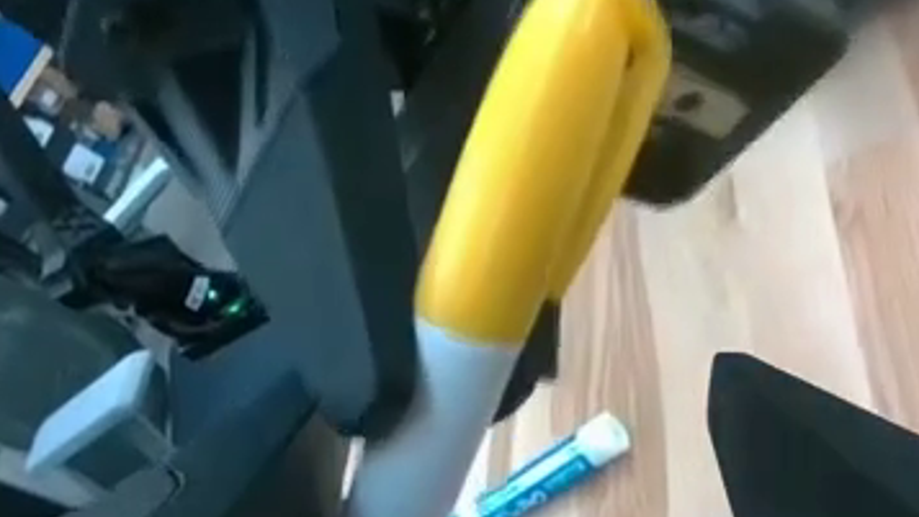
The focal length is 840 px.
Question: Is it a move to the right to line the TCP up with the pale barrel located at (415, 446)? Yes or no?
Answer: no

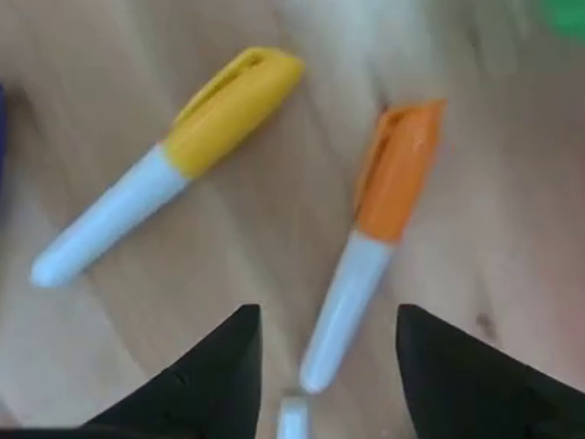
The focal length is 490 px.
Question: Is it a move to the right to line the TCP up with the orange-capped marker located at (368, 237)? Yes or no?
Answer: yes

